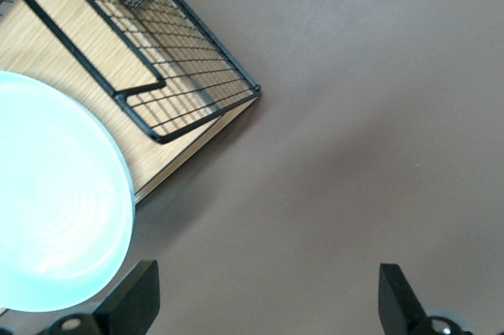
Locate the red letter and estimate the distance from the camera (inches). red letter not found
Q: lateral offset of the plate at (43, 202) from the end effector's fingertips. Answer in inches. 7.2 to the left
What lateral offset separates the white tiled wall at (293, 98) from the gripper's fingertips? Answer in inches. no white tiled wall visible
